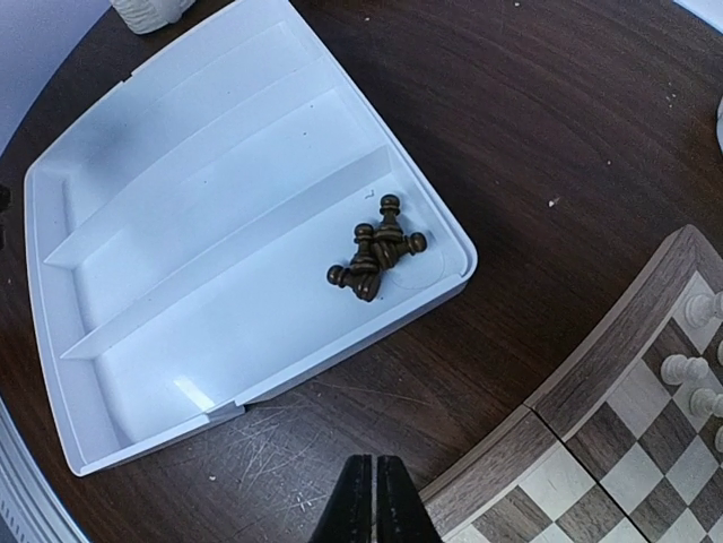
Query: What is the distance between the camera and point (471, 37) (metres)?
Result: 0.242 m from the camera.
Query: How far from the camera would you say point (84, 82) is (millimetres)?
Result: I'd estimate 322 mm.
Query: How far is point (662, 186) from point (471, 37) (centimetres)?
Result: 17.1 cm or so.
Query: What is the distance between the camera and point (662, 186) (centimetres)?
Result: Approximately 19.5 cm.
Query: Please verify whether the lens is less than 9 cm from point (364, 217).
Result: no
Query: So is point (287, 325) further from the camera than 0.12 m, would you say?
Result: yes
